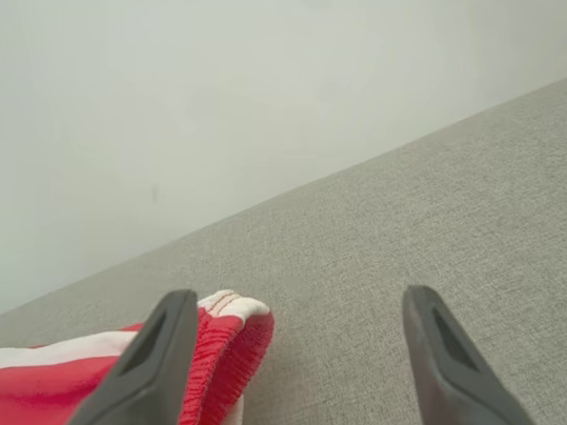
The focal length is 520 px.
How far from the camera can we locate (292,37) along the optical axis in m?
0.569

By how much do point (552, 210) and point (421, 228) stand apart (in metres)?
0.069

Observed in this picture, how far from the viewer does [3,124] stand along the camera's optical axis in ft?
1.922

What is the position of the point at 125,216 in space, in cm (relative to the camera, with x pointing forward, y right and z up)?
(62.5, -18.2, -0.6)

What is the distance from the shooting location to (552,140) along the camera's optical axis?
0.334m

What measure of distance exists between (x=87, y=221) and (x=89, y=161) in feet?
0.236

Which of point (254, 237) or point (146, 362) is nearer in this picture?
point (146, 362)

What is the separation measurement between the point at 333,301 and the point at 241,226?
0.514ft

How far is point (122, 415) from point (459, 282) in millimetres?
194

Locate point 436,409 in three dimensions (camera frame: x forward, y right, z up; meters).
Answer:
(0.081, 0.025, -0.032)

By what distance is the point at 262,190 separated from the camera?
622mm

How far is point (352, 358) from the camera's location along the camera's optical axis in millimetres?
218

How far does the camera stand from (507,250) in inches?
9.65

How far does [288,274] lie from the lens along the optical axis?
0.984 ft

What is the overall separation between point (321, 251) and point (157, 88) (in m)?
0.346

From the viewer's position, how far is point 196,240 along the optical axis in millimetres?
417

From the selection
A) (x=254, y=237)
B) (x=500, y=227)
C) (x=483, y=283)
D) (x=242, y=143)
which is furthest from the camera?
(x=242, y=143)

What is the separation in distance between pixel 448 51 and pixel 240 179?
0.268m

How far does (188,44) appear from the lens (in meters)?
0.568

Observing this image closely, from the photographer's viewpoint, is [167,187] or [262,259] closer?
[262,259]

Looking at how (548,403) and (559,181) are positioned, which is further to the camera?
(559,181)

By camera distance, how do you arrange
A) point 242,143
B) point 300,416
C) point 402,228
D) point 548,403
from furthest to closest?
point 242,143
point 402,228
point 300,416
point 548,403

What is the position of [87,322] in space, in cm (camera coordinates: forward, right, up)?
(37.5, -14.0, -7.9)
